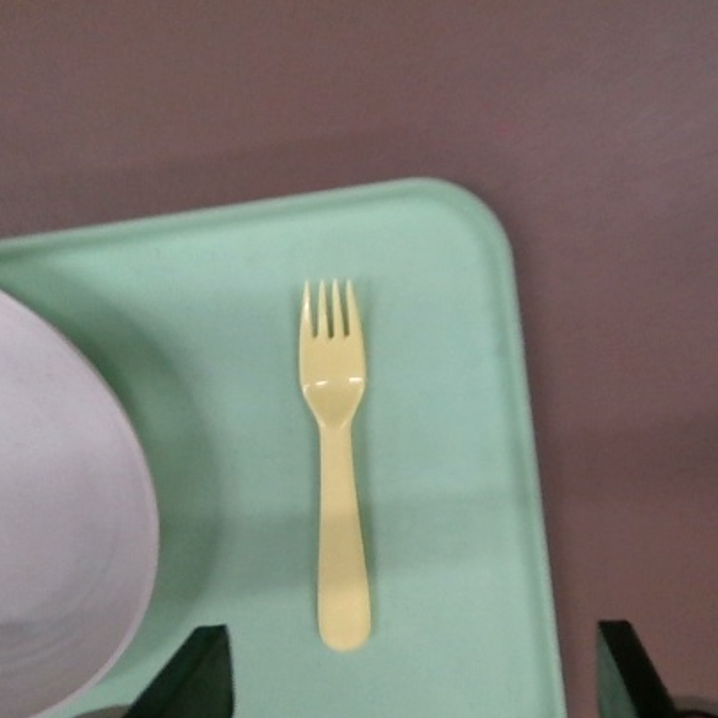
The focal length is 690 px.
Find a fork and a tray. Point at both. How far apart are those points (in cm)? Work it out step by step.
Fork: at (335, 470), depth ≈ 27.7 cm
Tray: at (456, 497), depth ≈ 28.5 cm
Offset across the image ≈ 5.0 cm
Depth offset = 28.5 - 27.7 = 0.8 cm
Total distance = √(offset across the image² + depth offset²) = √(5.0² + 0.8²) = 5.1 cm
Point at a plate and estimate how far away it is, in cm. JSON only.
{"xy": [15, 497], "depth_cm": 27.5}
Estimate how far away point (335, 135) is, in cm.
25.2
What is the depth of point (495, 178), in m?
0.257
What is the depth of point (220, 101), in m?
0.248
